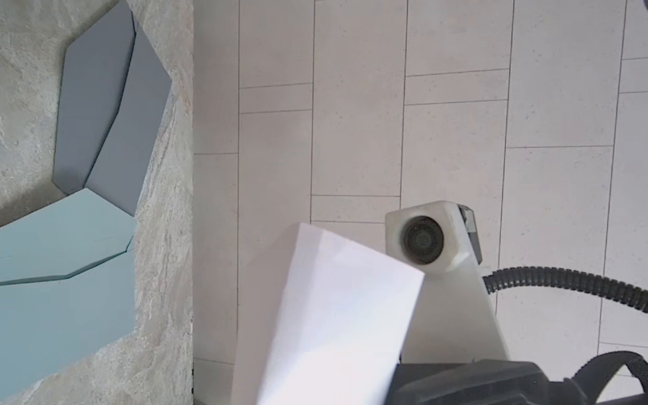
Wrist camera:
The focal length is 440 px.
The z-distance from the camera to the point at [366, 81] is 662 mm.
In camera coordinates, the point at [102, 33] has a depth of 427 mm.
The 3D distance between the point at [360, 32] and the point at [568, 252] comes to 393 mm.
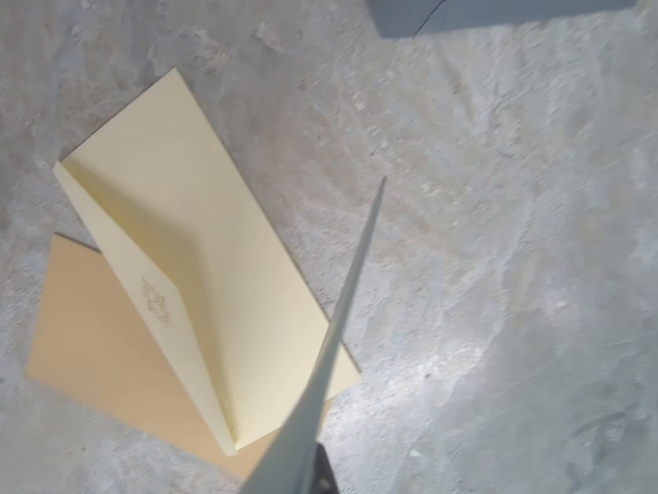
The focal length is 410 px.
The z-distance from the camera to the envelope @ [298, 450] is 84 mm.
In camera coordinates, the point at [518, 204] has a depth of 246 mm.
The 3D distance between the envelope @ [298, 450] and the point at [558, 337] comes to 227 mm.
